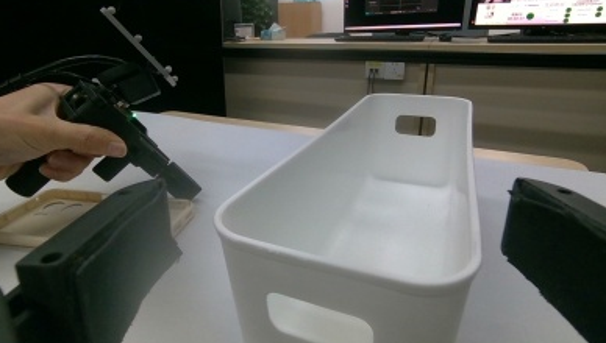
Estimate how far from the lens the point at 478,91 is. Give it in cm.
138.6 centimeters
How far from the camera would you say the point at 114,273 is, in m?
0.065 meters
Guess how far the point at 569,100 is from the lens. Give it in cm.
127.1 centimeters
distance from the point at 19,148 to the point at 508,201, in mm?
427 millimeters
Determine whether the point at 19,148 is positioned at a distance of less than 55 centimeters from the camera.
yep
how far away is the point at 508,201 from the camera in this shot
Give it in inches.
13.0 inches
